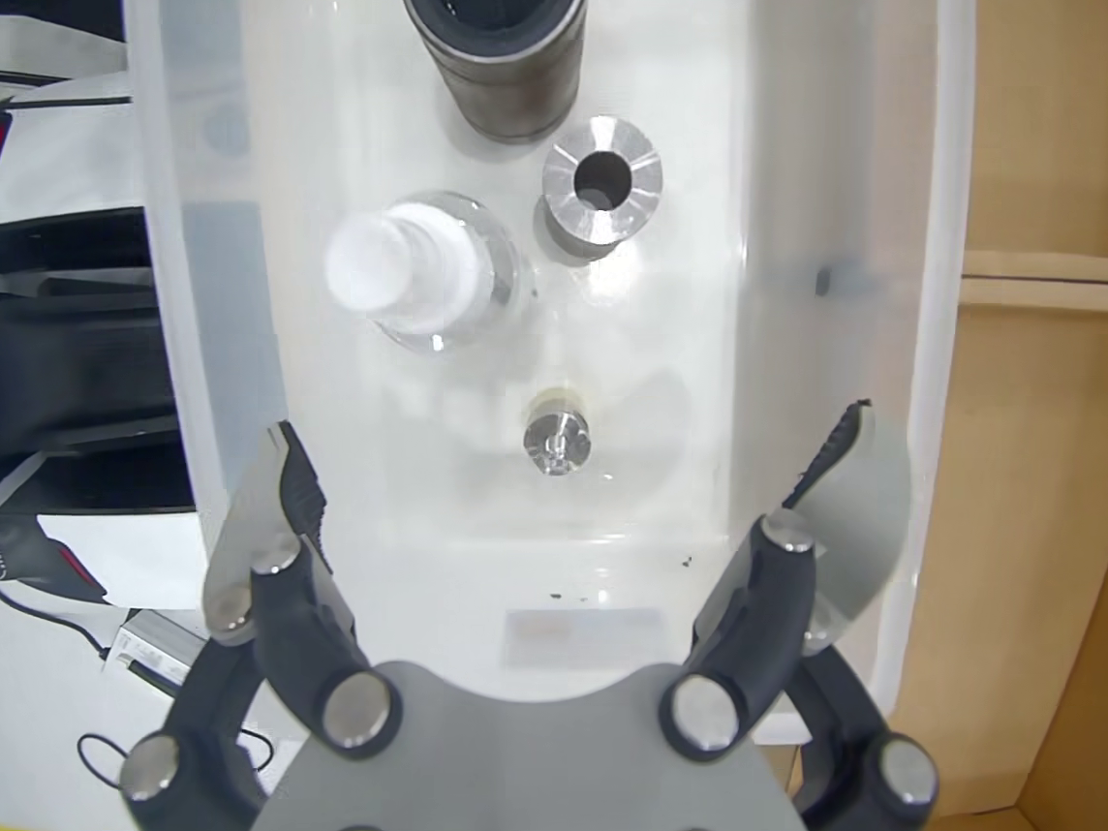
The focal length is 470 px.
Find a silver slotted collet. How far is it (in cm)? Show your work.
Position in the image: (600, 190)
Endpoints: (547, 213), (656, 155)
Size in pixels = √((656 − 547)² + (213 − 155)²) = 123 px
Actual size ≈ 3.9 cm
Depth = focal length × actual size ÷ size in pixels = 470 × 3.9 ÷ 123 = 14.9 cm
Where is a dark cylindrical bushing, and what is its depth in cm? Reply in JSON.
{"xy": [494, 15], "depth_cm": 15.2}
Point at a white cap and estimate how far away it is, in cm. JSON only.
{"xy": [413, 275], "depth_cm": 7.2}
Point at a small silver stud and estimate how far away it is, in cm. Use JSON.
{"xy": [555, 442], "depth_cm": 17.6}
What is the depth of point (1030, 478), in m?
0.211
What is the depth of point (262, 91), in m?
0.188
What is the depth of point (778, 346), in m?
0.178
